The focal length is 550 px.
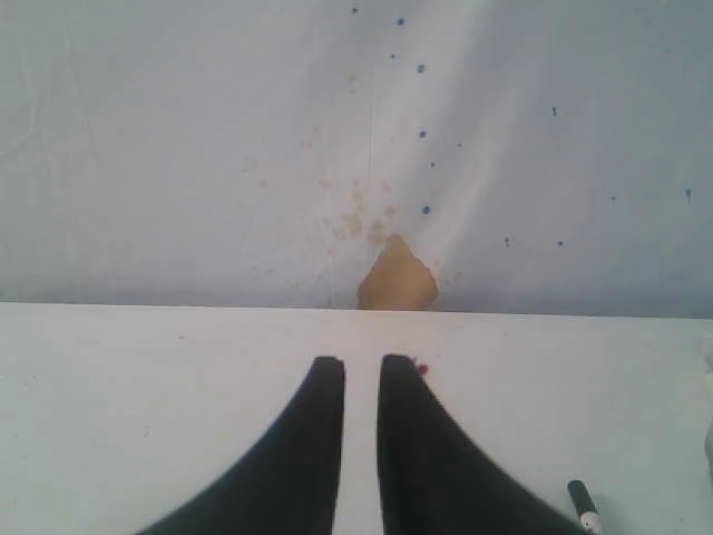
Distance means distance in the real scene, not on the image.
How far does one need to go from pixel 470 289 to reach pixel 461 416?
297 mm

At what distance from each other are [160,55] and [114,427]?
1.540 feet

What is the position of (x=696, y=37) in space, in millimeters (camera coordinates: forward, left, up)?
(683, -423, 254)

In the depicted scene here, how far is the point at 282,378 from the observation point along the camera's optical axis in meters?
0.603

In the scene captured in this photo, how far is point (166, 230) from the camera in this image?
0.804 metres

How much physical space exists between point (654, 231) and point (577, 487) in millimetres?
465

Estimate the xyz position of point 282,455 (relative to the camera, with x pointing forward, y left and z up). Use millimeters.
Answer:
(77, 10, -30)

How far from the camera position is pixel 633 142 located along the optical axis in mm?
727

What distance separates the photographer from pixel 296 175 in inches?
30.21

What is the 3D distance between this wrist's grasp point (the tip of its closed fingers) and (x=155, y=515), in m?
0.372

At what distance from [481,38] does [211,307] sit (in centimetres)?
53.8

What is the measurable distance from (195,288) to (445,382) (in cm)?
42.1

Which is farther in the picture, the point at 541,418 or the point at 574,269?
the point at 574,269

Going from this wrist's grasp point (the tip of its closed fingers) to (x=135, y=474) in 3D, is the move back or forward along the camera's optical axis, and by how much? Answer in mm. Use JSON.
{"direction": "forward", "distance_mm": 338}

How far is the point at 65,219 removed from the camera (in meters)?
0.808

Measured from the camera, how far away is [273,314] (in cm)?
77.3

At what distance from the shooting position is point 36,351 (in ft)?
2.194

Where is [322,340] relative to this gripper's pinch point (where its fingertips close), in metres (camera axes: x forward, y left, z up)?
(0.571, 0.042, -0.091)

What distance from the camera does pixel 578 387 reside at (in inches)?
22.99

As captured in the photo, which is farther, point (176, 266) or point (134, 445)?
point (176, 266)

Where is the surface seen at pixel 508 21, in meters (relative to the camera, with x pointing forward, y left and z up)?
(0.690, -0.192, 0.276)

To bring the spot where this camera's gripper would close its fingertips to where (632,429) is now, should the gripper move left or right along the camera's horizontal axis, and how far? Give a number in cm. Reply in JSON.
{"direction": "right", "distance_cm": 25.6}

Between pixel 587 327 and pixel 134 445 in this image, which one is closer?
pixel 134 445

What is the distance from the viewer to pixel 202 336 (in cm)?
70.6

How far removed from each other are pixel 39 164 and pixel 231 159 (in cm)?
27.4
